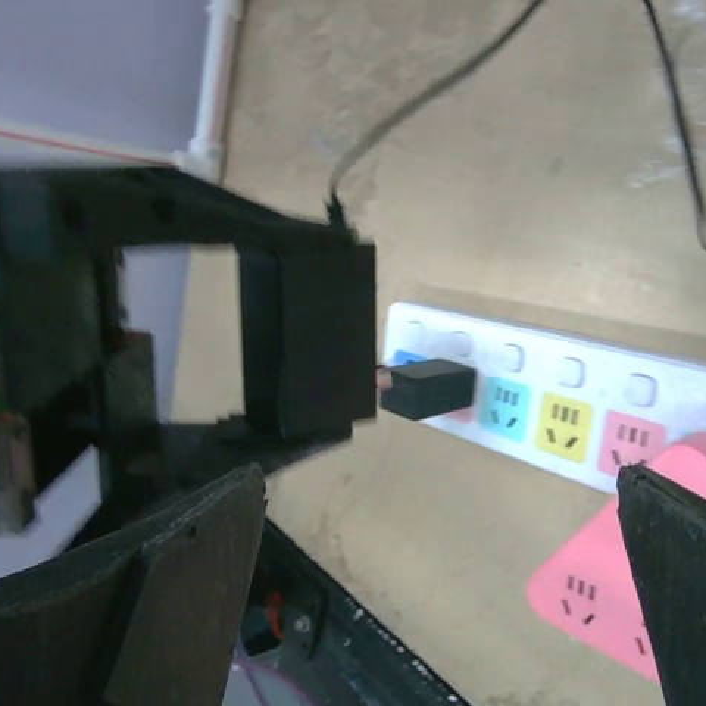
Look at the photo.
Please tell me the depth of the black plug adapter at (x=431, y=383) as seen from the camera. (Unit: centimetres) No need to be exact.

37

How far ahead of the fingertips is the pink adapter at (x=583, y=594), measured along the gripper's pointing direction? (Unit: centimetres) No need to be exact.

5

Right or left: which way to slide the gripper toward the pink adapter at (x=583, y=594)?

right

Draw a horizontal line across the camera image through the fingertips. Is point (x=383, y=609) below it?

yes

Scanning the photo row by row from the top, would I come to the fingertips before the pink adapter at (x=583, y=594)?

yes

